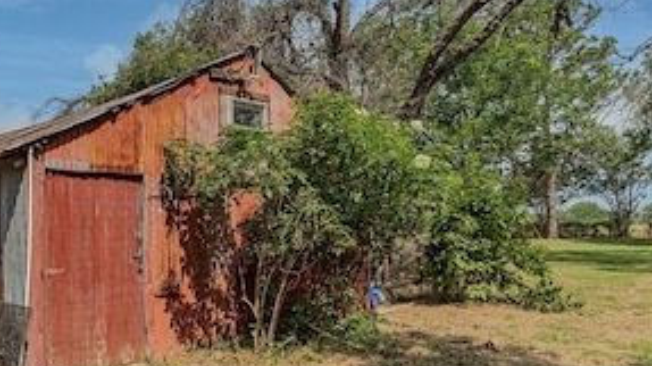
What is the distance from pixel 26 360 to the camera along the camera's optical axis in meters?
5.61

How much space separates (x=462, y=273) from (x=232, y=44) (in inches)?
241

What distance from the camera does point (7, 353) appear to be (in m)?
5.66

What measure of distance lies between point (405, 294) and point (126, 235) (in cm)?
770

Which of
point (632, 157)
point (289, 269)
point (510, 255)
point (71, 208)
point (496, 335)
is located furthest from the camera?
point (632, 157)

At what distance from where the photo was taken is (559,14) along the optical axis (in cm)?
1251

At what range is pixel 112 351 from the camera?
20.9 ft

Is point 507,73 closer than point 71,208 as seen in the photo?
No

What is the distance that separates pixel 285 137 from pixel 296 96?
2.05 m

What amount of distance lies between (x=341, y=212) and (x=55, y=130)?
325 cm

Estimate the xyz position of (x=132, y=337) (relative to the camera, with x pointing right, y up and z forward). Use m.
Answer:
(-2.18, -1.75, 6.59)

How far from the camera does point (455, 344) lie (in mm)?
8445

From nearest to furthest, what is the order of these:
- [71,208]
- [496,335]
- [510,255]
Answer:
[71,208]
[496,335]
[510,255]

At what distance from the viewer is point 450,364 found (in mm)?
7279

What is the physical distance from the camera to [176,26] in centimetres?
1398

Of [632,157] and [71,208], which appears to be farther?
[632,157]

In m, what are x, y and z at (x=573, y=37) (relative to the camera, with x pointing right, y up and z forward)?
(9.35, 5.55, 28.42)

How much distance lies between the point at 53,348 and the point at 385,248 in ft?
13.8

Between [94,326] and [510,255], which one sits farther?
[510,255]

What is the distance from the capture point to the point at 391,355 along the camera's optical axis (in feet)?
25.1

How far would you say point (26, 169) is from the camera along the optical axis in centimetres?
583

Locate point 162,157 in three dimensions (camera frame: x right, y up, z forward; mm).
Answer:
(-1920, 301, 7068)

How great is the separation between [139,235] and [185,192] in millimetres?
787
